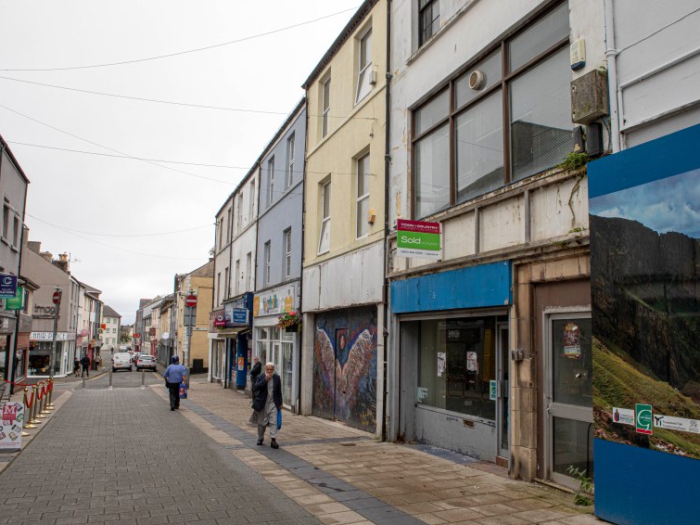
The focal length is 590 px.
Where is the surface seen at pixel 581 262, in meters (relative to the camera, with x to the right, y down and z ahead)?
(2.77, -0.01, 6.89)

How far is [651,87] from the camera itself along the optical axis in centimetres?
582

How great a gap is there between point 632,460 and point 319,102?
46.3ft

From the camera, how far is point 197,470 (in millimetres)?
8731

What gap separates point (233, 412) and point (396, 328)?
8252 mm

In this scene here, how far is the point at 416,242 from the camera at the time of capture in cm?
982

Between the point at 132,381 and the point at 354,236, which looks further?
the point at 132,381

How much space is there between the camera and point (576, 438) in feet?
23.5

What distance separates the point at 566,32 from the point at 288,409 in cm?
1342

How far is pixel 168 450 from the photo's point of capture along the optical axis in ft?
34.9

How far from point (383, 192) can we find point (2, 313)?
1660 centimetres

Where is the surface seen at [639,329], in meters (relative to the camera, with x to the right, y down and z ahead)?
(2.84, 0.66, 5.64)

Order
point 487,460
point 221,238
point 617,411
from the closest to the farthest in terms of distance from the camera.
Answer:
point 617,411 → point 487,460 → point 221,238

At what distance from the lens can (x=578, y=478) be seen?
7.04 metres

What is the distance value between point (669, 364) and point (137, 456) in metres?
8.37

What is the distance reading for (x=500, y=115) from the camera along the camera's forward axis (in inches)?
357

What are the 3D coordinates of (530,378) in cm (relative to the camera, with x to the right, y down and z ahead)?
(240, 155, 767)

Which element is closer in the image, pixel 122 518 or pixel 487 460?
pixel 122 518

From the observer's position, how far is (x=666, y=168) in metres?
5.44

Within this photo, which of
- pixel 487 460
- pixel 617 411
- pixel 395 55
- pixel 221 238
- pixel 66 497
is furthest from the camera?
pixel 221 238

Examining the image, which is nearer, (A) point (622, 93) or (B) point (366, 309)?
(A) point (622, 93)

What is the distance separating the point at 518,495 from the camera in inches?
277

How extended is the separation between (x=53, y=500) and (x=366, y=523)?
3.79m
